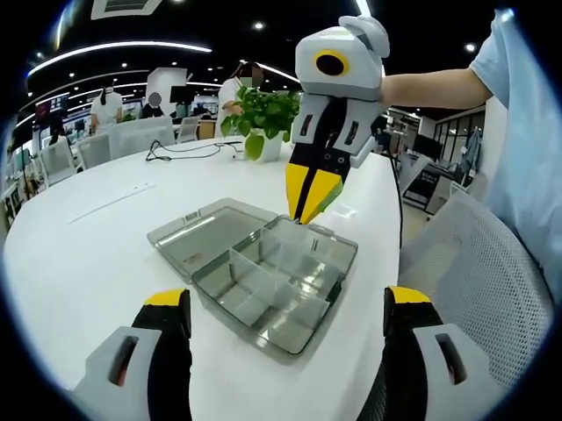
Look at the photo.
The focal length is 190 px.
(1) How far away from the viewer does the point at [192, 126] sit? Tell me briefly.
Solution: In this image, the depth of the point at [192, 126] is roughly 99.6 inches.
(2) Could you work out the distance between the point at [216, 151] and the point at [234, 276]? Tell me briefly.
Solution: Straight-line distance, the point at [216, 151] to the point at [234, 276]: 29.4 inches.
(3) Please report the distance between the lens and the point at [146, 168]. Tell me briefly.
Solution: The z-distance from the camera to the point at [146, 168] is 20.6 inches.
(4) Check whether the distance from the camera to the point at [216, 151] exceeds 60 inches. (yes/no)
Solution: No.
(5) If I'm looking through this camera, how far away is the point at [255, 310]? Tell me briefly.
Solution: The point at [255, 310] has a depth from the camera of 6.8 inches.
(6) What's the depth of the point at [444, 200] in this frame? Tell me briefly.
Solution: The point at [444, 200] appears at a camera distance of 86.6 inches.
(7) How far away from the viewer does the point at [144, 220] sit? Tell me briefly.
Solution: Seen from the camera, the point at [144, 220] lies at a depth of 10.8 inches.
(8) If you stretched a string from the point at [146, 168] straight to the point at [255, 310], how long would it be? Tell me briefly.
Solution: The point at [146, 168] and the point at [255, 310] are 25.3 inches apart.
